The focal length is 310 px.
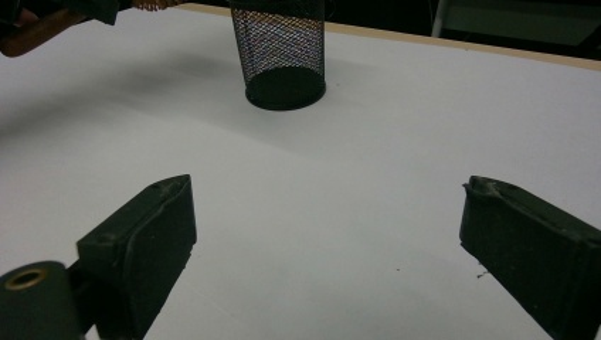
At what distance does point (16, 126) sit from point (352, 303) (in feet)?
1.15

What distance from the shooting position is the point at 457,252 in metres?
0.17

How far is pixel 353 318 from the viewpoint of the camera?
0.487ft

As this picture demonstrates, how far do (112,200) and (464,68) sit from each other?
0.35 m

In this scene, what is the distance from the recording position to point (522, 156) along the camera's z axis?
0.737 feet

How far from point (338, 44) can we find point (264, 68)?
0.17 metres

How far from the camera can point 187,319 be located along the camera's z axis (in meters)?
0.15

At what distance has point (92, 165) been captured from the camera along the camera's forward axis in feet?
0.81

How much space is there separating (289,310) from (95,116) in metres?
0.28

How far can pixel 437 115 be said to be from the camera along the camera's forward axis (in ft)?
0.88

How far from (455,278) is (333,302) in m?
0.07

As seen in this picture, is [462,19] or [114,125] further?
[462,19]

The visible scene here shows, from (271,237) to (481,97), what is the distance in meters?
0.24

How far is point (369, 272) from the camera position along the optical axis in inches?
6.51

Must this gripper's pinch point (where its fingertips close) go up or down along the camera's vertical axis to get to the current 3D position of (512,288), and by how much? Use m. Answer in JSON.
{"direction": "down", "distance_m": 0.023}

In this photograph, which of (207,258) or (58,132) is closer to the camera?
(207,258)

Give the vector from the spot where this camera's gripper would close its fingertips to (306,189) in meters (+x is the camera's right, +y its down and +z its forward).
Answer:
(-0.004, 0.007, 0.101)

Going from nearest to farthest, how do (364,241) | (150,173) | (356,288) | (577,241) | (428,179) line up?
(577,241), (356,288), (364,241), (428,179), (150,173)

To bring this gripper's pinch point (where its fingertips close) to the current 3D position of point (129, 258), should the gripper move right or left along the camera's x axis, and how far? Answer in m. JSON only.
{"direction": "left", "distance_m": 0.042}

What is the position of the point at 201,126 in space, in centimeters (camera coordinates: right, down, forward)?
(-8.9, -3.9, 27.9)

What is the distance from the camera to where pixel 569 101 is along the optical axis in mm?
272

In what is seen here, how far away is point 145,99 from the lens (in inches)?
12.67

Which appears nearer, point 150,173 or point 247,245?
point 247,245

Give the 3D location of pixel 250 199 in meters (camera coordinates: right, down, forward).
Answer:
(-0.034, 0.020, 0.210)

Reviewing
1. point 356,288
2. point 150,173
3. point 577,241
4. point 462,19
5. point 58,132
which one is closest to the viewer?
point 577,241

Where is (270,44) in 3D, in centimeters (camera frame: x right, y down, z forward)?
(-2.4, -10.1, 24.9)

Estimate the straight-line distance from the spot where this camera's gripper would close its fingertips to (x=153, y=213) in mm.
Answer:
60
